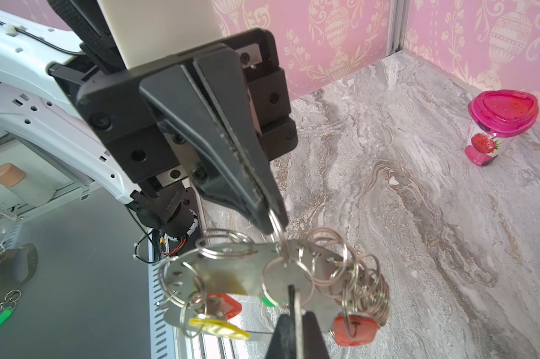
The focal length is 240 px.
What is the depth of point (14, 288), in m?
0.52
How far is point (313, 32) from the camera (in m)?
0.69
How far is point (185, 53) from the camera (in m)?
0.12
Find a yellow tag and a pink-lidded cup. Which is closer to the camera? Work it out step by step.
Yellow tag: pixel (208, 324), depth ≈ 11.4 cm
Pink-lidded cup: pixel (504, 111), depth ≈ 40.2 cm
Comparison: 11.4 < 40.2
Closer: yellow tag
